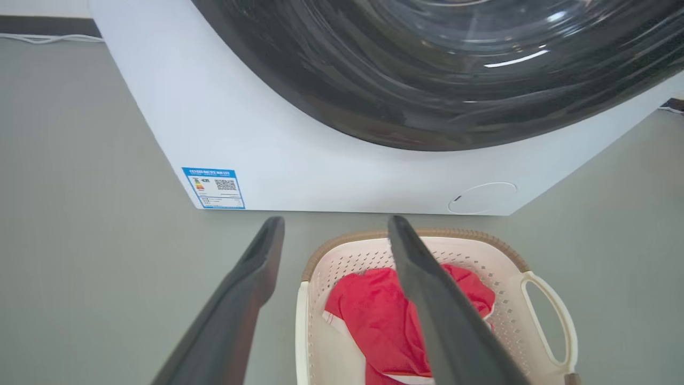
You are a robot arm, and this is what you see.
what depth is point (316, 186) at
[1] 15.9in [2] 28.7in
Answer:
1
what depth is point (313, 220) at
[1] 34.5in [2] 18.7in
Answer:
2
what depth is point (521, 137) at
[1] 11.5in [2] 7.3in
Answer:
1
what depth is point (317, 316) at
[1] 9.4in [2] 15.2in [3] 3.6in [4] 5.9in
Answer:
2
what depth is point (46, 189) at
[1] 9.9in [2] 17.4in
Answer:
2
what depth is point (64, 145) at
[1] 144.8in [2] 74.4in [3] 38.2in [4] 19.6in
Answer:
4
